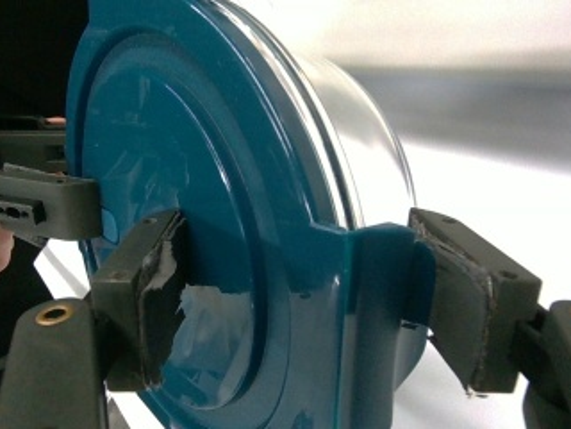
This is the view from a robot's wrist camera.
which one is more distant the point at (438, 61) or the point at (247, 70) the point at (438, 61)
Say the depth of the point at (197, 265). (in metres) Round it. 0.09m
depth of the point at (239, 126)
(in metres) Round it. 0.08m
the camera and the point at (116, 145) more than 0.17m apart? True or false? false
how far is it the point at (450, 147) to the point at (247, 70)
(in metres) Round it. 0.18m
